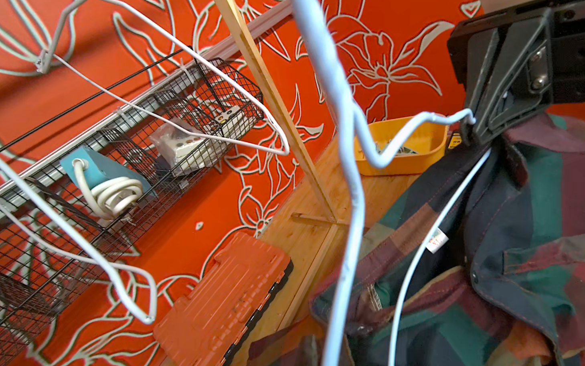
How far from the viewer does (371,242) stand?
10.24 inches

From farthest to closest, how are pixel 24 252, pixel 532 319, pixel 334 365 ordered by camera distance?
pixel 24 252 → pixel 532 319 → pixel 334 365

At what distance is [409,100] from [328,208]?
0.453 metres

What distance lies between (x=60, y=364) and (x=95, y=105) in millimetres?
418

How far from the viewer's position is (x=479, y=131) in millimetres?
173

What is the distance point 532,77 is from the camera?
0.566ft

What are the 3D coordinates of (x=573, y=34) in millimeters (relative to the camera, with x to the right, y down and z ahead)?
(189, -94, 163)

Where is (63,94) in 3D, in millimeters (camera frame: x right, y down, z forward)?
(-356, -129, 481)

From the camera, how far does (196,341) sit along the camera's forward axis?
0.514 m

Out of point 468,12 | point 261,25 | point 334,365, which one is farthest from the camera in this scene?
point 261,25

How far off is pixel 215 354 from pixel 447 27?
0.823 metres

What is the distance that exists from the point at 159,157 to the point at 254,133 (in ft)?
0.912

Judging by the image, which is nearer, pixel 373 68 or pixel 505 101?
pixel 505 101

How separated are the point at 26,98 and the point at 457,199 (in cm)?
59.4

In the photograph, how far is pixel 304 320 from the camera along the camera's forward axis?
0.330 m

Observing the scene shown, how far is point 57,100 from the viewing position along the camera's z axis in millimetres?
477

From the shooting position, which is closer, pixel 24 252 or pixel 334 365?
pixel 334 365

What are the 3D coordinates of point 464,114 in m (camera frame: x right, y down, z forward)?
(0.110, -0.041, 0.163)

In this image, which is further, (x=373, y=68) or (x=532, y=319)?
(x=373, y=68)

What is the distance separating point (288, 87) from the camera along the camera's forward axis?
2.722ft

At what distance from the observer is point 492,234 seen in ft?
0.675

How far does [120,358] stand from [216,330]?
21.4 centimetres

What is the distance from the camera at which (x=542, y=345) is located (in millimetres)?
173
